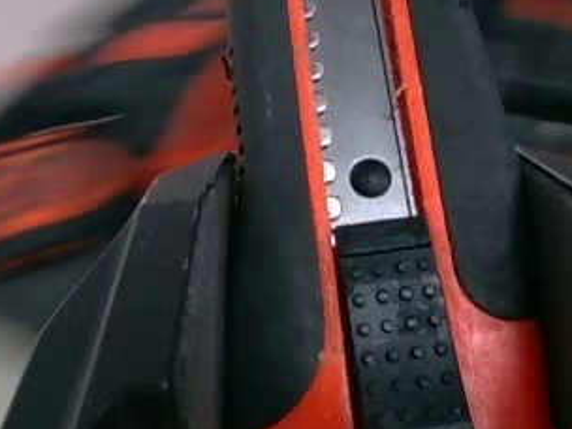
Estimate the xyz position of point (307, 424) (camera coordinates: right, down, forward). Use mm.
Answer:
(2, 22, 79)

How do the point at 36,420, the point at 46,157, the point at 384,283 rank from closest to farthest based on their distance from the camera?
the point at 36,420 < the point at 384,283 < the point at 46,157

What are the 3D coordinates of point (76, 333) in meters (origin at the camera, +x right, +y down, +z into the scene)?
(-0.018, 0.010, 0.067)

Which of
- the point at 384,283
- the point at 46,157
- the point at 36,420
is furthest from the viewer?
the point at 46,157

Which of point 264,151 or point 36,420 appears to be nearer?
point 36,420

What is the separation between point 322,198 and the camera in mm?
89

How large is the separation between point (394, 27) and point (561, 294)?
0.042 meters

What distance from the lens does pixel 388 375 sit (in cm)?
8.0

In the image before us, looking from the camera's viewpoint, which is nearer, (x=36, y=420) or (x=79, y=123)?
(x=36, y=420)

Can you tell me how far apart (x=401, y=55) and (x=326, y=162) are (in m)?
0.018

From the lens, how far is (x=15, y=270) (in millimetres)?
213

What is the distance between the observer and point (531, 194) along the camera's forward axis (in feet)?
0.283

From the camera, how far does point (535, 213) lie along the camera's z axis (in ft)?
0.278

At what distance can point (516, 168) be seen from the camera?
0.089m

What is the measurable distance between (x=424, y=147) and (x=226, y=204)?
25mm

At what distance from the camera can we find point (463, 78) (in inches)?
3.72

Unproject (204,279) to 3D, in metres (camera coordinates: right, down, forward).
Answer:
(-0.008, 0.006, 0.074)

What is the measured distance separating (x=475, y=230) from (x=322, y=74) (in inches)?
1.15

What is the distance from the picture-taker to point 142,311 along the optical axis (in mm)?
66

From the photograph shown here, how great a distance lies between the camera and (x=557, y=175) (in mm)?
82

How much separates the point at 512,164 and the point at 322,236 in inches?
0.98

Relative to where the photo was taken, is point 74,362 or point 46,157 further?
point 46,157

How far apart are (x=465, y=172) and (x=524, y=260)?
0.012m
